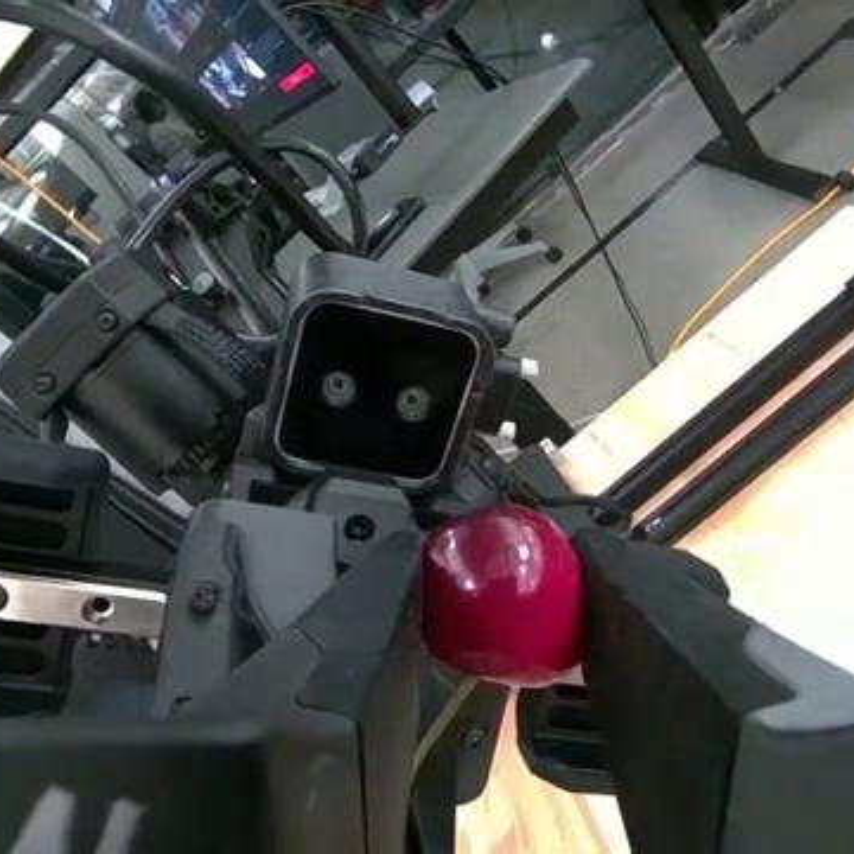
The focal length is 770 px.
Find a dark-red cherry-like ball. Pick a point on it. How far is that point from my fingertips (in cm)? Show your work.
Where the fingertips would meet: at (509, 557), depth: about 10.9 cm
Dark-red cherry-like ball: at (496, 591), depth: about 9.8 cm
Forward = object depth - fingertip depth = 9.8 - 10.9 = -1.1 cm
Right of the fingertips: about -0.3 cm
Down from the fingertips: about 0.2 cm
Straight-line distance = sqrt(forward^2 + right^2 + down^2) = sqrt((-1.1)^2 + (-0.3)^2 + 0.2^2) = 1.2 cm
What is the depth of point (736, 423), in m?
0.580
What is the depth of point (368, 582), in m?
0.086
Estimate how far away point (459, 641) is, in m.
0.100
